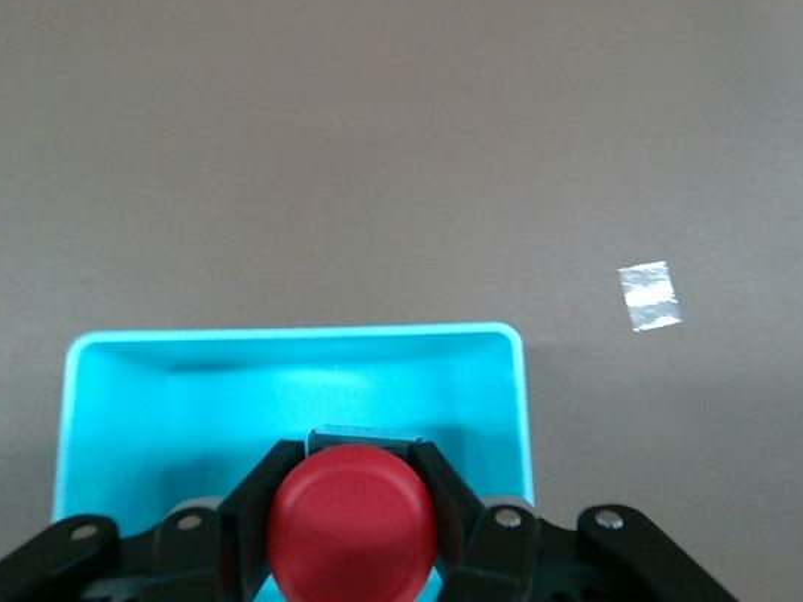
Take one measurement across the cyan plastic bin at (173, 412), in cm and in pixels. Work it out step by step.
Real size ≈ 14.1 cm
Edge pixels: (59, 435), (526, 424)
Size in pixels = √((526 − 59)² + (435 − 424)²) = 467 px
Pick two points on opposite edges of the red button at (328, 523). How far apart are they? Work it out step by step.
Real size ≈ 3.6 cm
Edge pixels: (269, 523), (434, 523)
Size in pixels = 434 − 269 = 165 px
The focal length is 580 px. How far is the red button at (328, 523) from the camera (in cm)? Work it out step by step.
Distance from the camera = focal length × real size / size in pixels = 580 × 3.6 / 165 = 12.7 cm
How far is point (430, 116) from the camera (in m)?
0.27
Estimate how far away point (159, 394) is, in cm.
23.5
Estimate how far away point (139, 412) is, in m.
0.21
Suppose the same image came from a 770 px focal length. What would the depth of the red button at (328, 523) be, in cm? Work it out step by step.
Distance from the camera = focal length × real size / size in pixels = 770 × 3.6 / 165 = 16.8 cm
